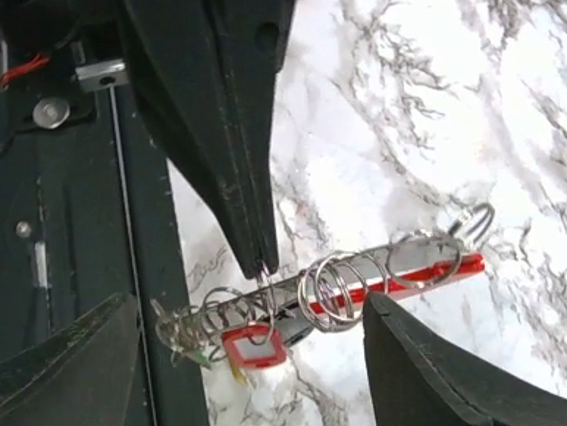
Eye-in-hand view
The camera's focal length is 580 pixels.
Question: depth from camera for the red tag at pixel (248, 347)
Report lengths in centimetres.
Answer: About 21.5 cm from the camera.

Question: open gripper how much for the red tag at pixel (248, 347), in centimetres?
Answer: That'd be about 2.1 cm.

